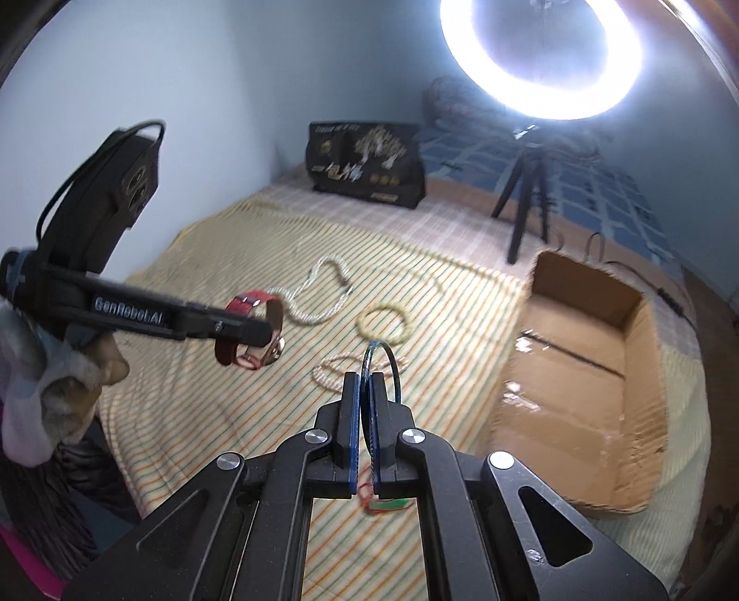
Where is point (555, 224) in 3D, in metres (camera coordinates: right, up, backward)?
(0.369, 0.159, -0.439)

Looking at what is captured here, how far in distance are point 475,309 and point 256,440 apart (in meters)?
0.269

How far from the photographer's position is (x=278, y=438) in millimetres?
229

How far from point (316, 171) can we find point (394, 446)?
555mm

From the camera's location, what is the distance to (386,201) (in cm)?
49.1

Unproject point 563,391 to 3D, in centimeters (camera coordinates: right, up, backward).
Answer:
(19.9, -8.4, -22.3)

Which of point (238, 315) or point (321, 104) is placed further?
point (321, 104)

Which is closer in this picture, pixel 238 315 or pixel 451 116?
pixel 238 315

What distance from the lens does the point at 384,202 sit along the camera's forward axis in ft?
1.618

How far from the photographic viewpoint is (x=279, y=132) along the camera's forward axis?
563mm

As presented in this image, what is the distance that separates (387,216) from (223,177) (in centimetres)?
36.2

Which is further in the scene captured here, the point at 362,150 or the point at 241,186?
the point at 241,186

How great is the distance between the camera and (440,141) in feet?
2.821

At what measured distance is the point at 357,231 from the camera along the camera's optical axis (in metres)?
0.436

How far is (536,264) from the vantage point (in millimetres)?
285

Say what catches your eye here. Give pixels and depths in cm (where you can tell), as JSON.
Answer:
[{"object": "ring light", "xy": [540, 60]}, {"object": "pale bead strand", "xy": [335, 373]}, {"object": "thin blue bangle", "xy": [393, 365]}, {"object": "open cardboard box", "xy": [586, 397], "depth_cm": 21.2}, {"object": "black tripod", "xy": [522, 203], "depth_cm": 34.0}]

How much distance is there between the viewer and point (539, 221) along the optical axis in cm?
44.7

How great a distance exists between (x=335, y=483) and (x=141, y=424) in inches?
12.23
